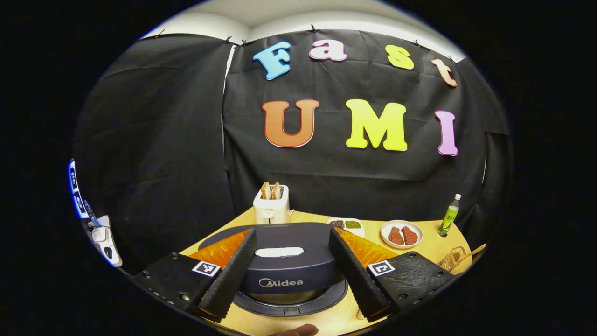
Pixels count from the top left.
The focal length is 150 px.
Depth comparison of the spot at pixel (274, 219) and the small dish near (346, 225): the farther is the small dish near (346, 225).
The plate near (402, 234) appears at a camera distance of 16.4in.
The depth of the toaster near (271, 205) is 18.0in.
From the viewpoint of this photo, the spot at pixel (378, 232) is 19.0in away.
The estimated distance from the small dish near (346, 225) to the spot at pixel (267, 172) is 19.8in.
The camera depth at the spot at pixel (248, 167) is 32.8in.
Seen from the camera, the spot at pixel (233, 173) lies further off than the spot at pixel (382, 244) by about 18.4in.
